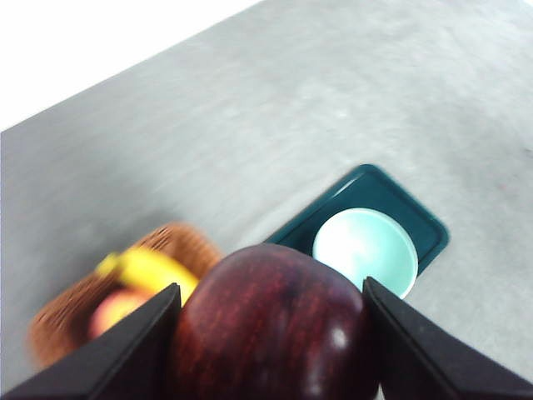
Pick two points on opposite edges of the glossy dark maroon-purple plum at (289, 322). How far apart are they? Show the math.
True span: about 5.3 cm
Edge pixels: (178, 322), (370, 322)
Span in pixels = 370 - 178 = 192 px
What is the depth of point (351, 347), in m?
0.095
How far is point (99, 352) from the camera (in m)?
0.081
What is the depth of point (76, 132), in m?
0.541
